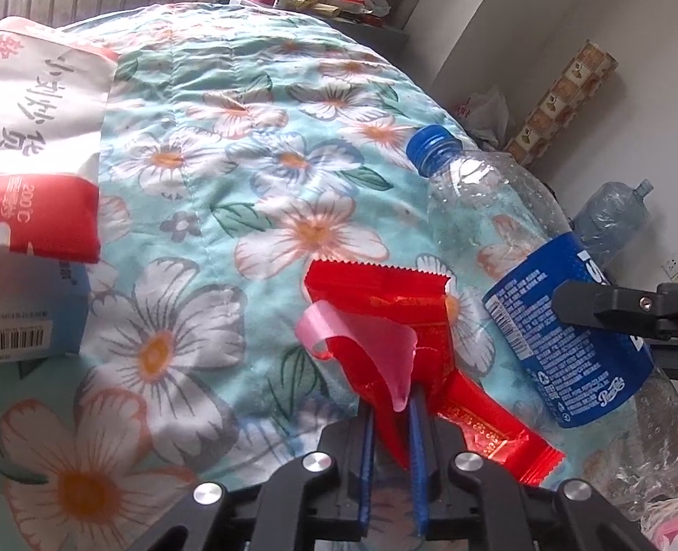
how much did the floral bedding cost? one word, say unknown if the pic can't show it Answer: Unknown
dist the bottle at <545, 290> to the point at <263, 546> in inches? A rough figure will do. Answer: Approximately 5 inches
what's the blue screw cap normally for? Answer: It seals the bottle so the contents don't spill.
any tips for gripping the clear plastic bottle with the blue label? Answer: Grip gently, thin plastic crushes easily.
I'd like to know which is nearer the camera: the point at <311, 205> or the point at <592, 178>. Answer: The point at <311, 205>
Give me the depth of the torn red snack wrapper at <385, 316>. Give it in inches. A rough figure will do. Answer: Approximately 4 inches
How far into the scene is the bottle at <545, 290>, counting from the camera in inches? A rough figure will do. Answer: Approximately 5 inches
